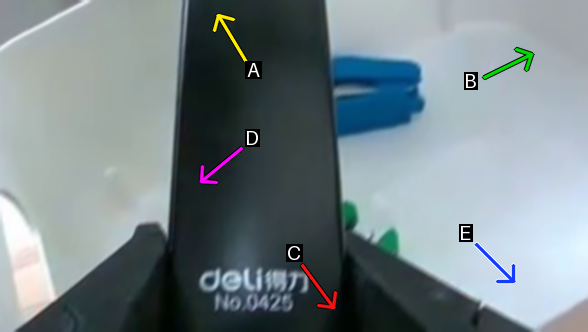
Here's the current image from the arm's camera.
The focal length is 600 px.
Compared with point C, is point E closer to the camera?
No.
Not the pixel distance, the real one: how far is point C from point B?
0.187 m.
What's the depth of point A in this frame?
0.118 m.
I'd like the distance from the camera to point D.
0.100 m.
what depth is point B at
0.247 m.
